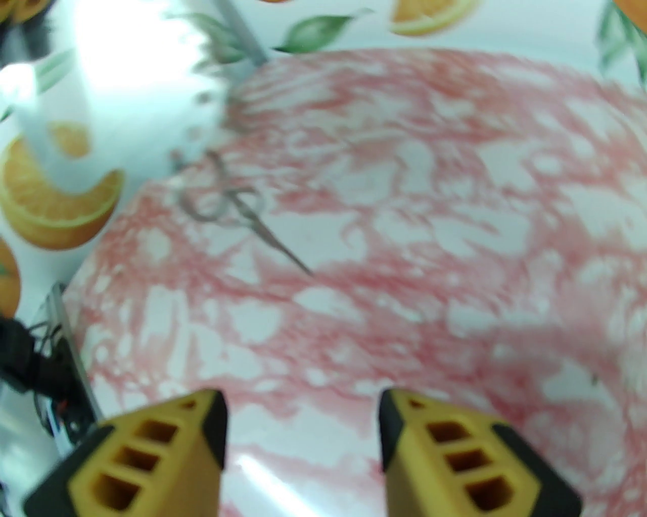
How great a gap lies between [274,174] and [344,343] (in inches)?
9.38

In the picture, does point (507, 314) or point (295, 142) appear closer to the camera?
point (507, 314)

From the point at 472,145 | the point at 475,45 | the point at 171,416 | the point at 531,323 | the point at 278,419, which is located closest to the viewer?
the point at 171,416

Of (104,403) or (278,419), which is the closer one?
(278,419)

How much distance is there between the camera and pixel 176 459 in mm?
53

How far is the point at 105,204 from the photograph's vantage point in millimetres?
628

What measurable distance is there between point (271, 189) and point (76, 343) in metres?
0.386

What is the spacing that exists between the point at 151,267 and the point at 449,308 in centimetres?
36.6

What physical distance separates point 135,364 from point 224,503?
0.641 ft

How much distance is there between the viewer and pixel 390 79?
1.415ft

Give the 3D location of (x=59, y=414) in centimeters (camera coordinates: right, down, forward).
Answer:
(-35.0, 24.5, 32.9)

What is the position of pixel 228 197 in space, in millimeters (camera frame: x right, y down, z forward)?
(-95, -59, 423)

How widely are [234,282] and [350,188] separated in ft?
0.492

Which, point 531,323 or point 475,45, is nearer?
point 531,323

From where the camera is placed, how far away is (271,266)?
0.324m

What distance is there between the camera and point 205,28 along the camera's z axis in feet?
2.111

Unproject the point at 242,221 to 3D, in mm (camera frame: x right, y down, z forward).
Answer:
(-70, -26, 382)

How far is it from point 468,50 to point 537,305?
41.3 cm

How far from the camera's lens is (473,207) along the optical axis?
259 mm

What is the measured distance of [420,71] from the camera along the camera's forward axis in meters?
0.413

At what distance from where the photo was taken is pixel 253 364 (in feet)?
0.881

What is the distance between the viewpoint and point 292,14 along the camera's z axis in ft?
1.922

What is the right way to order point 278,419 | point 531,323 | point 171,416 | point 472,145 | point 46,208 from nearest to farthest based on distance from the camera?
1. point 171,416
2. point 531,323
3. point 278,419
4. point 472,145
5. point 46,208
